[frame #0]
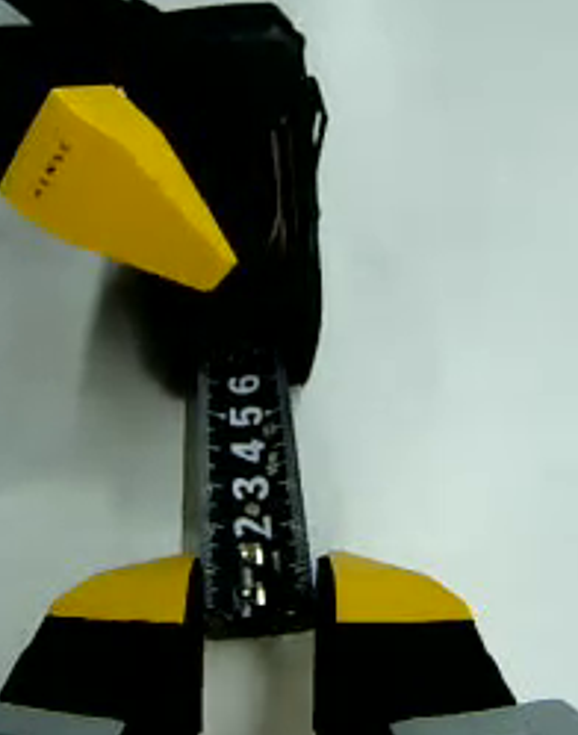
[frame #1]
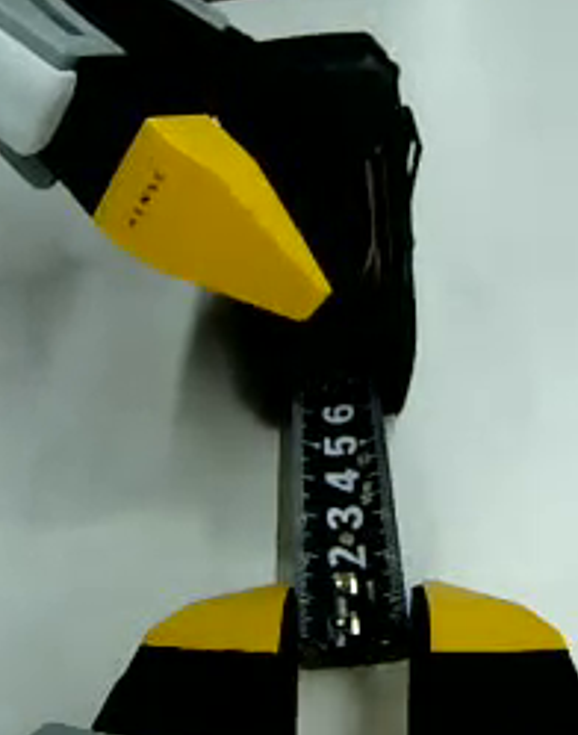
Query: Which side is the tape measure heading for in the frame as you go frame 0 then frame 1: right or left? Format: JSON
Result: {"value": "right"}
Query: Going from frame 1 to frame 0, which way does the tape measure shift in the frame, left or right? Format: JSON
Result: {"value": "left"}
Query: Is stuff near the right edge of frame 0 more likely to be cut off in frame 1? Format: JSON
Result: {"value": "yes"}
